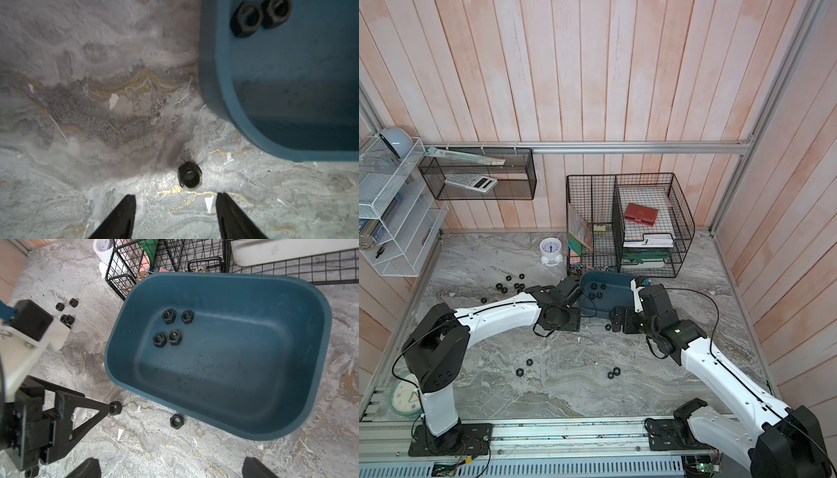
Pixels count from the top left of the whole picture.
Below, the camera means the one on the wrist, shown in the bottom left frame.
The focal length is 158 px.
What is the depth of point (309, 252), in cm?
20.7
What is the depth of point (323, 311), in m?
0.15
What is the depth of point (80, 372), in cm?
33.0
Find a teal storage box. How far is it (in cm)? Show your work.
Position in the image: (273, 374)
Edge pixels: (118, 315), (321, 372)
Size in the image = sqrt((321 - 118)^2 + (372 - 315)^2) = 211 px
Physical size ≈ 25.2 cm
Distance from the camera = focal length * physical size / size in the image = 158 * 25.2 / 211 = 18.9 cm
